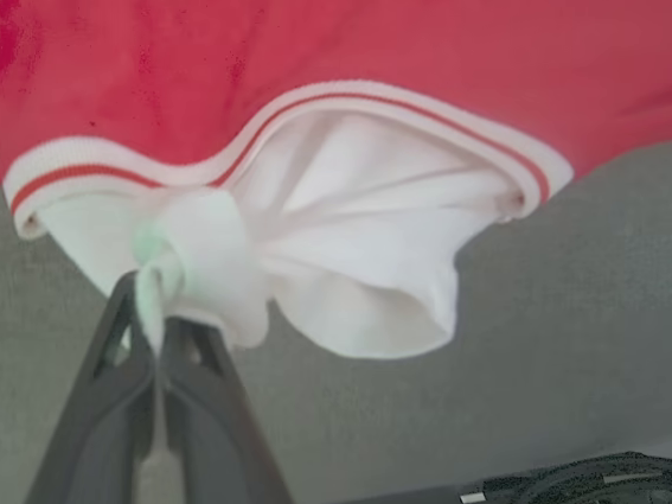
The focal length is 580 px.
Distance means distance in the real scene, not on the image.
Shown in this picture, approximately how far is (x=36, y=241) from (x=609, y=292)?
0.228 meters

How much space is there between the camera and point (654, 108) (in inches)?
10.04

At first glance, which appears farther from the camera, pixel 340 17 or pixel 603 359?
pixel 603 359

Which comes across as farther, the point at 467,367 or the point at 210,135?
the point at 467,367

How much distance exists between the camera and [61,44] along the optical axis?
16.3cm

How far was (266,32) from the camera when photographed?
0.624ft

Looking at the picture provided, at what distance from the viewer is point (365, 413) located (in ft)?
0.761

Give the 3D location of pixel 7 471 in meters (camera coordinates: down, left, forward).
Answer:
(0.075, 0.108, 0.175)

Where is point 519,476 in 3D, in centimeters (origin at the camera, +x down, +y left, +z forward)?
(9.1, -7.2, 26.5)

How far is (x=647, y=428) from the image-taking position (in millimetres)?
291

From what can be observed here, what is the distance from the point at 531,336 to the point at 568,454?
0.056 meters

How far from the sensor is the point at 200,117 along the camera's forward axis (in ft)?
0.578

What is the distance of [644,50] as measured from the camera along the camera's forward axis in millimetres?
254

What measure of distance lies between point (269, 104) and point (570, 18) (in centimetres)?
12.9

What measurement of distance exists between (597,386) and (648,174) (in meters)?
0.089

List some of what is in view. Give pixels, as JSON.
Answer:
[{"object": "white sleeve", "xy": [371, 254]}]

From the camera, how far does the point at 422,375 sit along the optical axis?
240 mm
